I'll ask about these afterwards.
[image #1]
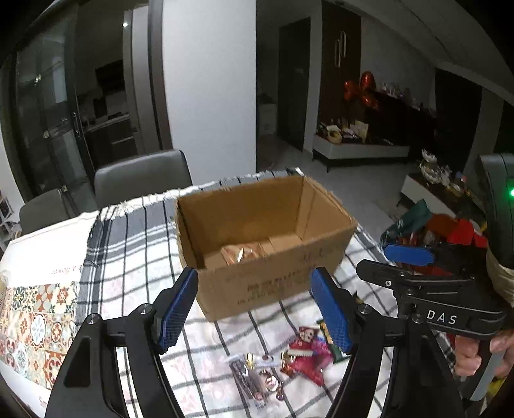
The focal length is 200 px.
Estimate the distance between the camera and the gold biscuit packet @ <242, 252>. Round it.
Roughly 35 centimeters
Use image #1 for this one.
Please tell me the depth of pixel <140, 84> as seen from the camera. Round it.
Roughly 95 centimeters
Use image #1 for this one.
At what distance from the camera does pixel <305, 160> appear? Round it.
Roughly 254 centimeters
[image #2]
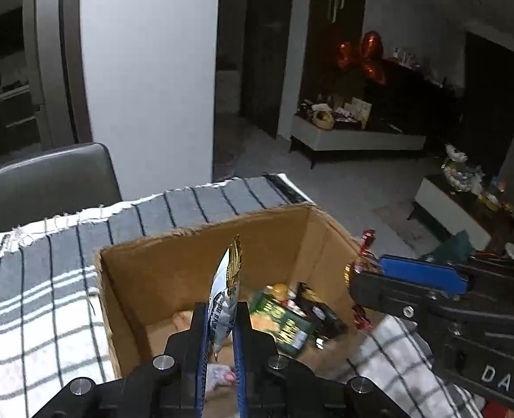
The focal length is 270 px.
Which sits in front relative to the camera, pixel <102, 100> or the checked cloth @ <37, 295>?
The checked cloth @ <37, 295>
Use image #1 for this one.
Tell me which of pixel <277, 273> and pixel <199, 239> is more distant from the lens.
Pixel <199, 239>
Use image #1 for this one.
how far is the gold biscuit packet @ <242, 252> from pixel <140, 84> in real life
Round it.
Roughly 138 centimeters
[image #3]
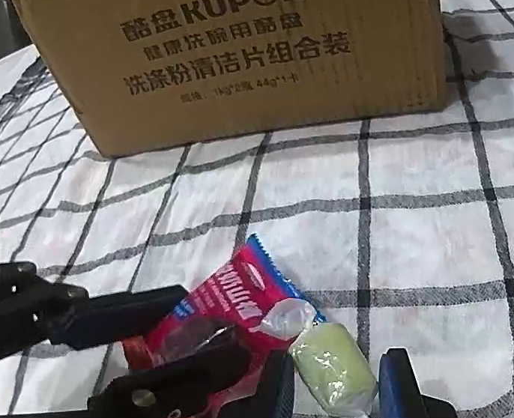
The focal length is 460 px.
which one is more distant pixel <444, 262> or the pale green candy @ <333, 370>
Pixel <444, 262>
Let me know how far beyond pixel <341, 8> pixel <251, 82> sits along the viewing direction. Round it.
Roughly 4 centimeters
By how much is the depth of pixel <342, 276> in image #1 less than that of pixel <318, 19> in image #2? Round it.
157 centimeters
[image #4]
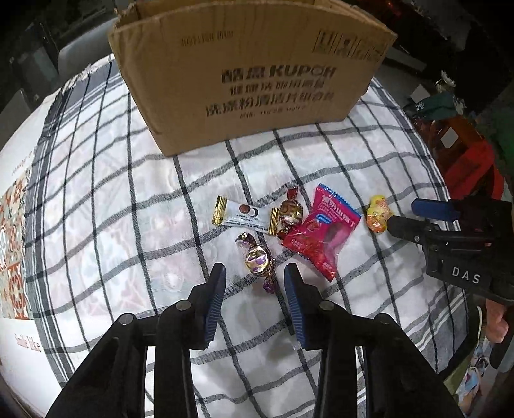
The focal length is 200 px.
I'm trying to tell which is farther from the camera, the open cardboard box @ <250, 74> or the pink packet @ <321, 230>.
The pink packet
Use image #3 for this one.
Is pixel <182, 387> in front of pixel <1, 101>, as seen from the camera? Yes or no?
Yes
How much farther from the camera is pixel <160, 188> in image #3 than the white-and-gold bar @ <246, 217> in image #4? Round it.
11 centimeters
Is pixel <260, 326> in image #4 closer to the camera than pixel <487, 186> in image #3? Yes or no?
Yes
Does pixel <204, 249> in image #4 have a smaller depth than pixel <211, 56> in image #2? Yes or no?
Yes
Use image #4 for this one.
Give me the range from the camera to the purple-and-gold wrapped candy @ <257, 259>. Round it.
Roughly 16 centimeters
